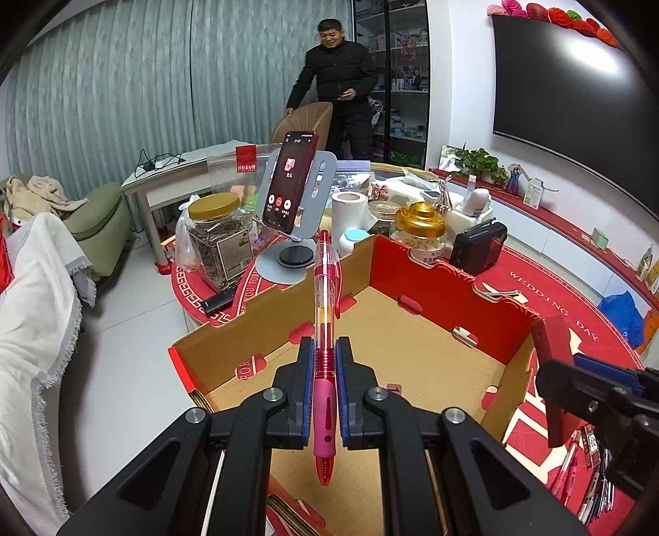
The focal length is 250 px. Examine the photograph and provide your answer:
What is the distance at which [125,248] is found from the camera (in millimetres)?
1456

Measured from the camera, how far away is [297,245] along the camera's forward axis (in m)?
0.47

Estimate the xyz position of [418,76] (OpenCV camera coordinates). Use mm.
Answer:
(782, -1675, 1456)

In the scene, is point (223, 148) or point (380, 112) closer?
point (223, 148)

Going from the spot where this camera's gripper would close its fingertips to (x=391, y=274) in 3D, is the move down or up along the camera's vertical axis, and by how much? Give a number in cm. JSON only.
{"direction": "up", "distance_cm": 4.4}

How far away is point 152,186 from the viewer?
0.93 m

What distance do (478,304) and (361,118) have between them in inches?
65.60

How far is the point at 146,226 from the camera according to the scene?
101.7 centimetres

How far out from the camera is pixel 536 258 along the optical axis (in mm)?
1213

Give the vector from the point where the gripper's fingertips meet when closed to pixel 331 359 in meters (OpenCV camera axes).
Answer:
(0.004, 0.001, -0.016)

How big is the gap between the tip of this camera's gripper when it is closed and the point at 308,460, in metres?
0.14

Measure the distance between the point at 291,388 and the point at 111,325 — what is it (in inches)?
50.18

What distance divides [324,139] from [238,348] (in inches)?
60.57

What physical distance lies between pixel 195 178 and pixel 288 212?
3.172 ft

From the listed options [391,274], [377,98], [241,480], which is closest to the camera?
[241,480]

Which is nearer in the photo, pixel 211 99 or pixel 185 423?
pixel 185 423

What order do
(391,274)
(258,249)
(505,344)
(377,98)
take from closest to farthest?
(505,344), (391,274), (258,249), (377,98)

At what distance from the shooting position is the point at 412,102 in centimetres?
165.3

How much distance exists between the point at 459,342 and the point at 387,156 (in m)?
2.25

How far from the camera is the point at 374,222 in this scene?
442 millimetres

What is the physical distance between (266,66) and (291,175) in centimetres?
208.6

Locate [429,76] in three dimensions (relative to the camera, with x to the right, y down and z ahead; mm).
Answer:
(818, -1581, 1337)

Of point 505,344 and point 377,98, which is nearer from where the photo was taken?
point 505,344

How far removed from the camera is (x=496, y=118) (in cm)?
121.4

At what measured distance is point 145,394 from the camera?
0.64 meters

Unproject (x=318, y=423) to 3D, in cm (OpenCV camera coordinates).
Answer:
(-0.2, 6.2, 9.9)

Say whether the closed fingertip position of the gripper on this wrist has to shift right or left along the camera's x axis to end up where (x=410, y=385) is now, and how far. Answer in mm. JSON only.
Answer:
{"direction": "right", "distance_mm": 96}
